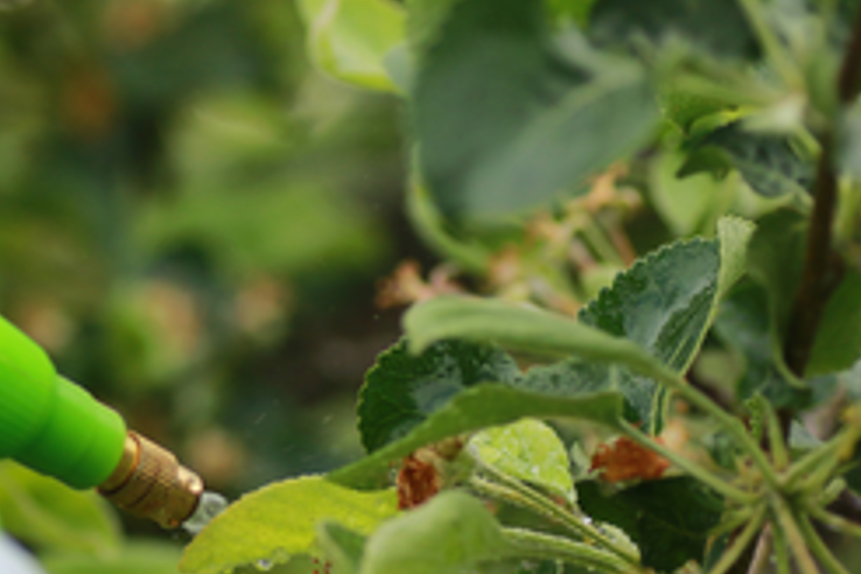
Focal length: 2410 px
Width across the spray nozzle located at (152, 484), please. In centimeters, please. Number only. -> 1.4
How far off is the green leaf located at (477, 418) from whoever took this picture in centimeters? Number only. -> 37.6
